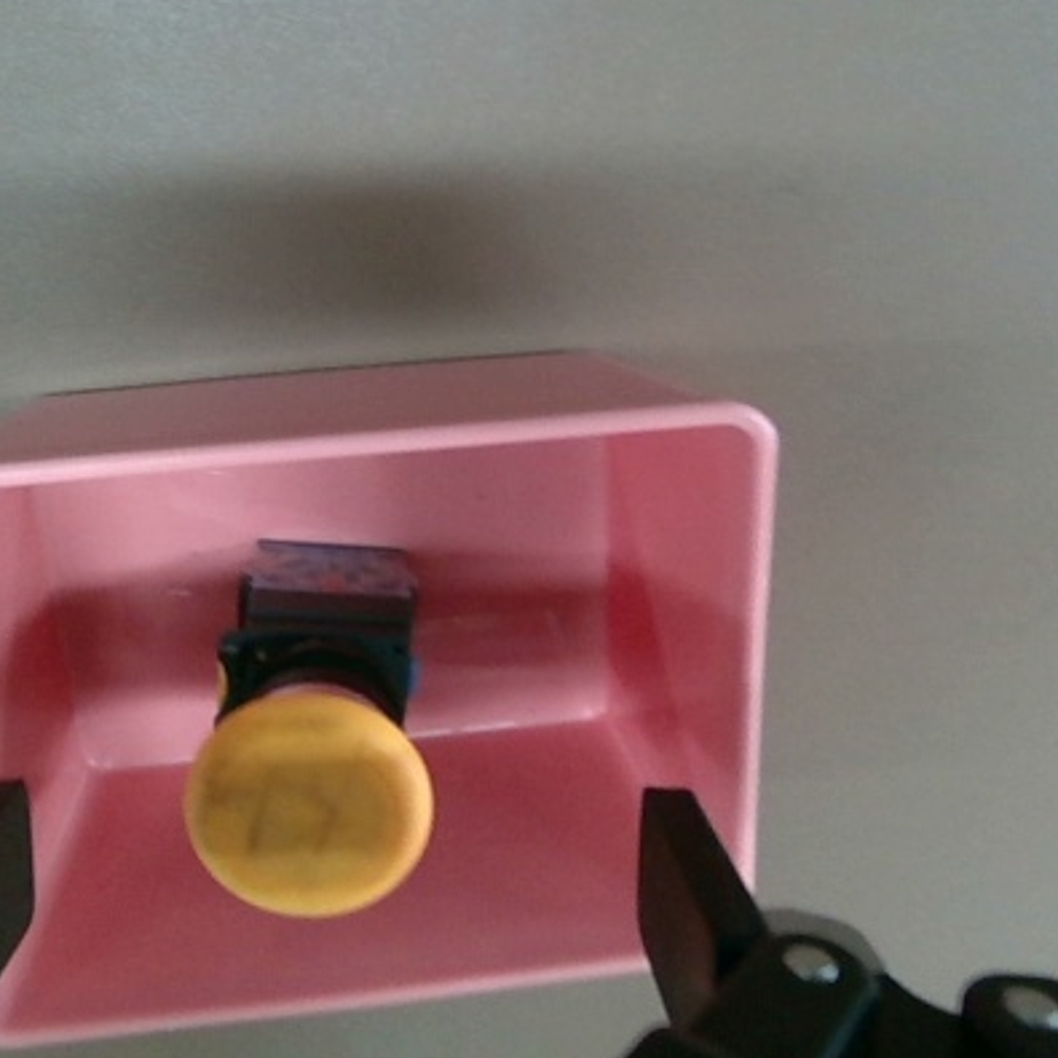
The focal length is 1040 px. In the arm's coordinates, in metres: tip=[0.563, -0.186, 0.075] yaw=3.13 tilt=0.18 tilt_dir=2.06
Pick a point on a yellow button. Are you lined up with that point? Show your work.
Yellow button: pixel (309, 791)
Where the gripper would land: (345, 812)
Offset right in the image ≈ -0.005 m
Offset up in the image ≈ 0.006 m
Image right, in the arm's axes = (cos(yaw), sin(yaw)) = (cos(3.13), sin(3.13)) = (-1.000, 0.012)
Image up, in the arm's axes = (-sin(yaw), cos(yaw)) = (-0.012, -1.000)
Move = offset right * image right + offset up * image up = -0.005 * (-1.000, 0.012) + 0.006 * (-0.012, -1.000) = (0.005, -0.006) m
Target = tip + move = (0.563, -0.186) + (0.005, -0.006) = (0.568, -0.192) m
Length of the move = sqrt(0.005^2 + (-0.006)^2) = 0.008 m
Lined up (within 0.02 m)? 0.008 < 0.02, so yes
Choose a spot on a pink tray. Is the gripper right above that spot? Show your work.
Pink tray: pixel (41, 577)
Where the gripper would land: (345, 812)
Offset right in the image ≈ -0.063 m
Offset up in the image ≈ 0.011 m
Image right, in the arm's axes = (cos(yaw), sin(yaw)) = (cos(3.13), sin(3.13)) = (-1.000, 0.012)
Image up, in the arm's axes = (-sin(yaw), cos(yaw)) = (-0.012, -1.000)
Move = offset right * image right + offset up * image up = -0.063 * (-1.000, 0.012) + 0.011 * (-0.012, -1.000) = (0.063, -0.012) m
Target = tip + move = (0.563, -0.186) + (0.063, -0.012) = (0.626, -0.198) m
Length of the move = sqrt(0.063^2 + (-0.012)^2) = 0.064 m
Lined up (within 0.02 m)? 0.064 >= 0.02, so no
